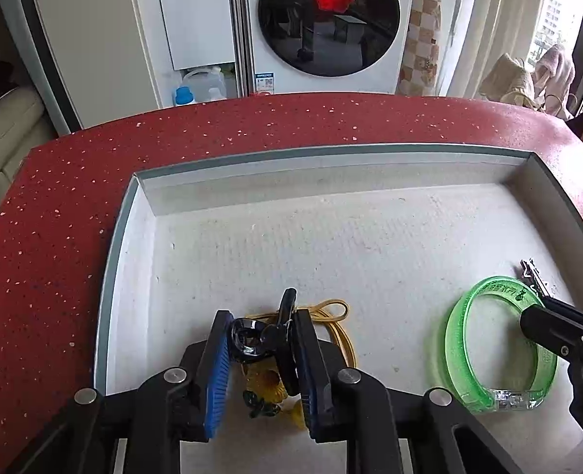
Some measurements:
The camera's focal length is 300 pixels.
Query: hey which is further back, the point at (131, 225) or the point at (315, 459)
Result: the point at (131, 225)
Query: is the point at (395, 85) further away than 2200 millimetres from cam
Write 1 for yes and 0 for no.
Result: 0
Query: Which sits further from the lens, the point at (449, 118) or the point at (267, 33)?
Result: the point at (267, 33)
